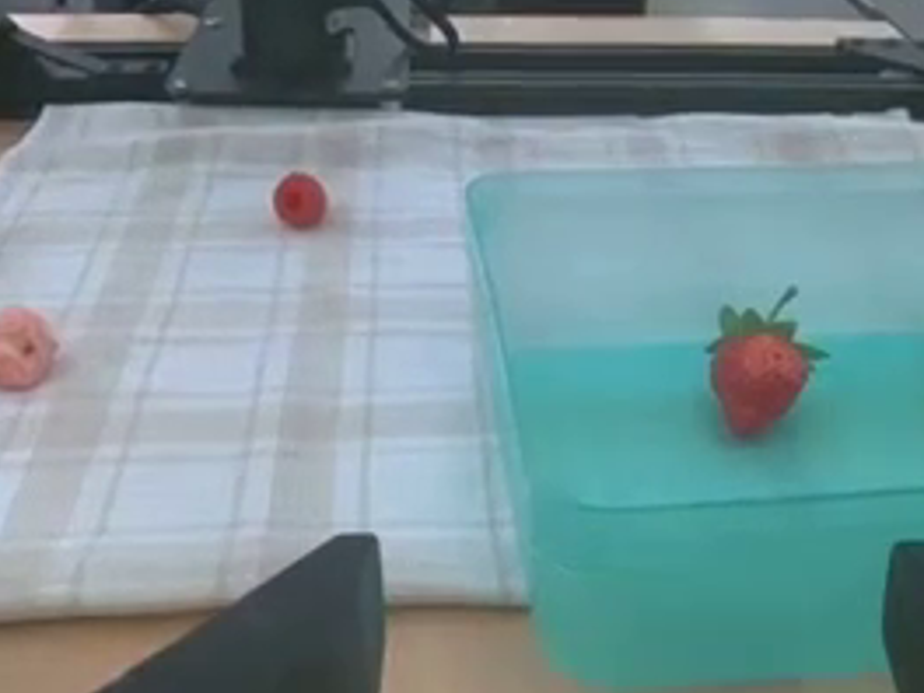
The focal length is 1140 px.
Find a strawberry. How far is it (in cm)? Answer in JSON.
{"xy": [757, 369], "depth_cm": 37.6}
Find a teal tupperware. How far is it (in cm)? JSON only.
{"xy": [705, 537], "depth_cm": 25.9}
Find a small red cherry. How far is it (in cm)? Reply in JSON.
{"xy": [299, 194], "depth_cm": 49.7}
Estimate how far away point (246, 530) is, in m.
0.341
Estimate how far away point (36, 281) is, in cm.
46.0
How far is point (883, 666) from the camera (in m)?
0.304
